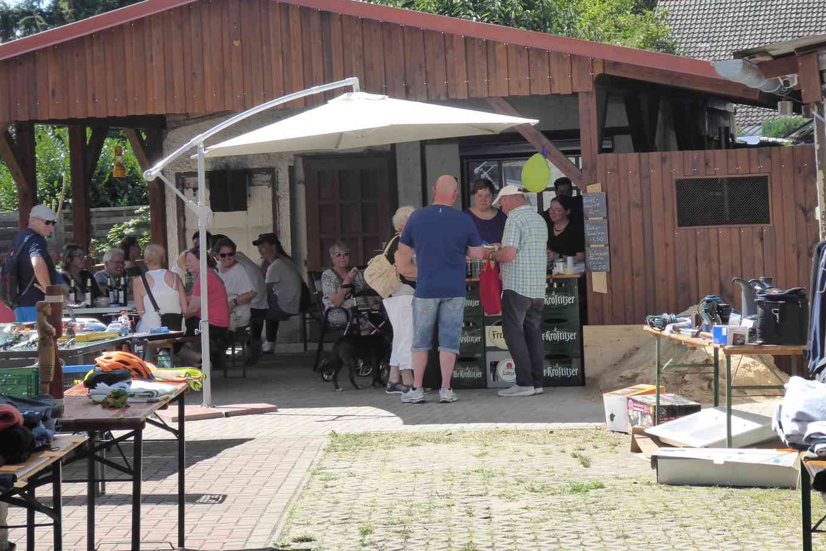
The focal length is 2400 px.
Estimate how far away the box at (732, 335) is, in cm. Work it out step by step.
Endpoints: (711, 335), (748, 335)
Physical size ≈ 22.1 cm
Apparent size = 748 - 711 = 37 px
Distance = focal length · physical size / apparent size = 2400 · 22.1 / 37 = 1433.5 cm
